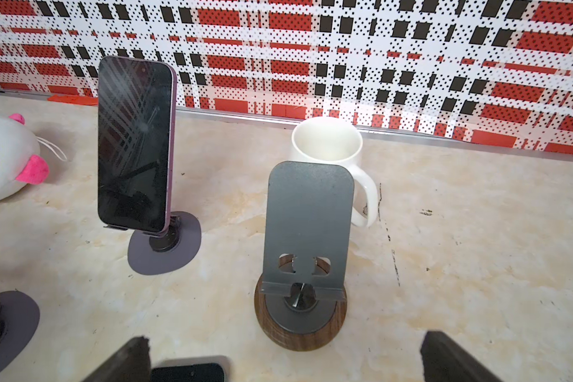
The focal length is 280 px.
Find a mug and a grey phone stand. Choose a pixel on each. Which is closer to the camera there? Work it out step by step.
Mug: at (327, 141), depth ≈ 35.7 cm
Grey phone stand: at (321, 216), depth ≈ 22.3 cm
Depths: 22.3 < 35.7
Answer: grey phone stand
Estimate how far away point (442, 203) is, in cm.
37.3
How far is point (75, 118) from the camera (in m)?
0.50
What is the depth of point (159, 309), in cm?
28.2
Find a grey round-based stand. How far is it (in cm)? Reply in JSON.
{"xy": [154, 256], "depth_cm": 31.9}
